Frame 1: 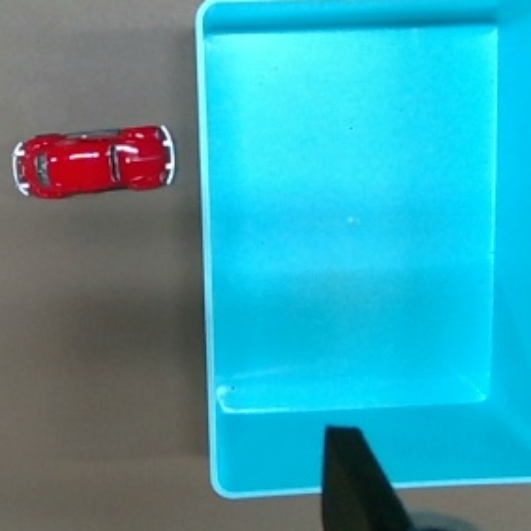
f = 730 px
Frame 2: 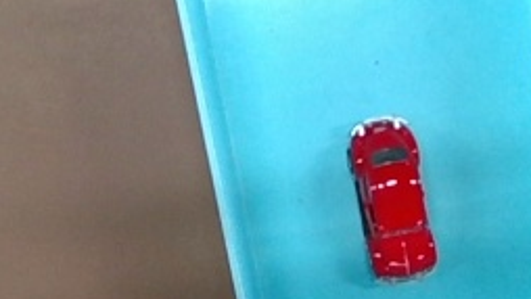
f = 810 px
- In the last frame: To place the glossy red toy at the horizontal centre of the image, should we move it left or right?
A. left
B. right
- A
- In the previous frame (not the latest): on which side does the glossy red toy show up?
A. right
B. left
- B
